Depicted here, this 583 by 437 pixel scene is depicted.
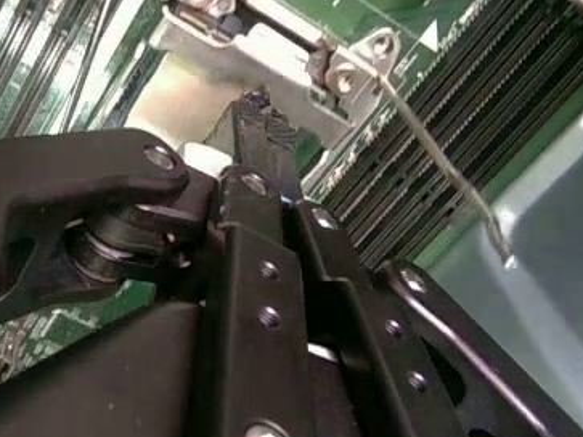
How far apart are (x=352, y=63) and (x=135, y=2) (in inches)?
2.33

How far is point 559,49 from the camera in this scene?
0.179m

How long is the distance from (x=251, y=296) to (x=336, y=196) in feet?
0.367

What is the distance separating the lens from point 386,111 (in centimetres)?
18.6

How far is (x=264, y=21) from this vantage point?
16.0 centimetres

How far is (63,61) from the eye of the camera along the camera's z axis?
0.531 feet

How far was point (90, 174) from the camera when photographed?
0.097m

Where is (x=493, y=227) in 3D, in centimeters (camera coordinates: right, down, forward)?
(6.0, 0.2, 20.2)

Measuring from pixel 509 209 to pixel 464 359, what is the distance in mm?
103

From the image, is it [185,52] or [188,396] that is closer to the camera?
[188,396]

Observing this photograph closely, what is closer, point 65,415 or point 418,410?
point 65,415

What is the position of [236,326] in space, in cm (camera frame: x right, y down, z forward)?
(-0.7, 1.4, 8.1)

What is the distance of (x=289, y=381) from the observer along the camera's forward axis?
0.078 metres

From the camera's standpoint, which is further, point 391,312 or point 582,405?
point 582,405

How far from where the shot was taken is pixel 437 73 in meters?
0.178

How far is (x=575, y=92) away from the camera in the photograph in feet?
0.624

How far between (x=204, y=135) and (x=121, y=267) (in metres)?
0.071
